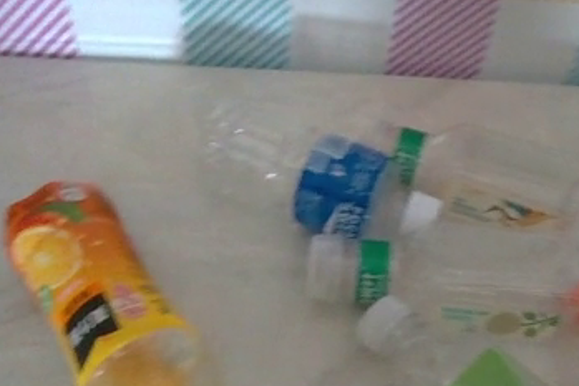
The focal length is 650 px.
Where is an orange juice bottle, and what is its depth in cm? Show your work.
Location: (140, 361)
Edge pixels: (75, 378), (186, 323)
Size in the image = sqrt((186 - 75)^2 + (378 - 323)^2) = 124 px
Real size: about 5.7 cm
Distance from the camera = focal length * real size / size in the image = 650 * 5.7 / 124 = 29.9 cm
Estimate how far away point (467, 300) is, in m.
0.377
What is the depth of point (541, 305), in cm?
38.3
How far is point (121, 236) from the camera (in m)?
0.362
